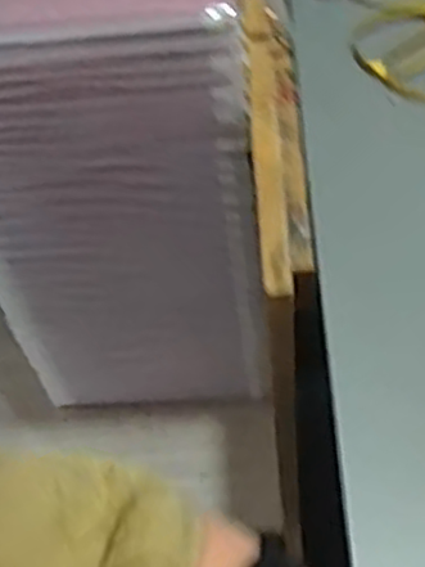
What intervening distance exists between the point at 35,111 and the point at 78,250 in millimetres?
145

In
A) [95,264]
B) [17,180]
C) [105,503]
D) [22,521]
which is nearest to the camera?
[22,521]

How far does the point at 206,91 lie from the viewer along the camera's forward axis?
0.575 m

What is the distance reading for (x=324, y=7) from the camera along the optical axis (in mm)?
633

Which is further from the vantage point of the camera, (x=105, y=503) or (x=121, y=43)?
(x=121, y=43)

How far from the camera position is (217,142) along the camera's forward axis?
0.614 m

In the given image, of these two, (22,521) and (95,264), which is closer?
(22,521)

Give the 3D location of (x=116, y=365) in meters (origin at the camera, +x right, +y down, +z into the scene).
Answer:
(-0.091, 0.078, 0.833)

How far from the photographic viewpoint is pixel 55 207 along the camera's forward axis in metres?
0.665

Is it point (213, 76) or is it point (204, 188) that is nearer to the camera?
point (213, 76)

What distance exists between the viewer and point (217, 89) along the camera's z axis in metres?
0.572

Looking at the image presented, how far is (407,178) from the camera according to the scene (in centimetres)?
56.0

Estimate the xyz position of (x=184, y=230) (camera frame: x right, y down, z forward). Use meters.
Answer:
(-0.022, -0.041, 0.684)

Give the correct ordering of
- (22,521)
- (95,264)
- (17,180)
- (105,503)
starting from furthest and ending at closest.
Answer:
(95,264), (17,180), (105,503), (22,521)

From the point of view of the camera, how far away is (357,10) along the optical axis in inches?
24.81

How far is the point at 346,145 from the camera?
582 millimetres

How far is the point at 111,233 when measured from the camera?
2.260ft

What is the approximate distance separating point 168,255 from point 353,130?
193 mm

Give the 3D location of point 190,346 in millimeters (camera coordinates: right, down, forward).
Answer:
(-20, 58, 810)

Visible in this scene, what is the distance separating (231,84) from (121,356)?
33.3 centimetres

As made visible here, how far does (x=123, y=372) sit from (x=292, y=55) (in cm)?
35.7

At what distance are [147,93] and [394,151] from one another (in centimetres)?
16.5

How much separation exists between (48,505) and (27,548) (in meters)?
0.021
